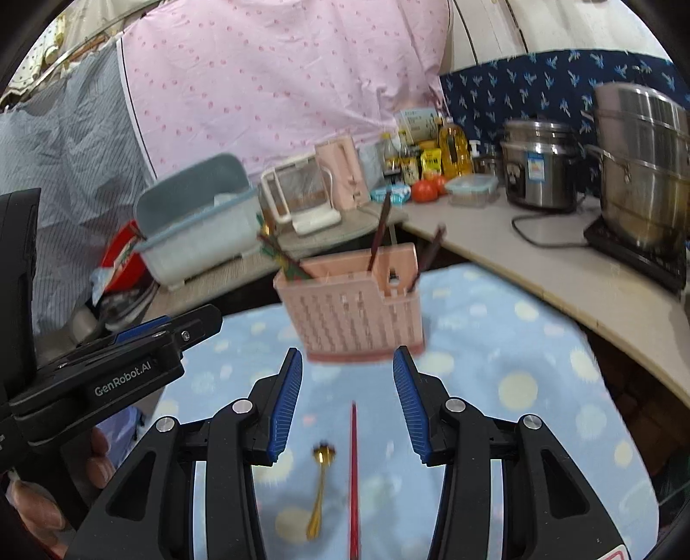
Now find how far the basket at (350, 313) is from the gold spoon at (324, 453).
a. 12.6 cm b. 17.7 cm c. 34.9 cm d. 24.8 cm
b

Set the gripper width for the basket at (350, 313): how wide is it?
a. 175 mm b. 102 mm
a

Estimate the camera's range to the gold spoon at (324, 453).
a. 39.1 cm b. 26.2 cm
b

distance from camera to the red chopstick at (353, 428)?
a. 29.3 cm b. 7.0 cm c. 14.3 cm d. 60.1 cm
a

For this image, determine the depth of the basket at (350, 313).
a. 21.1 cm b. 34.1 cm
b

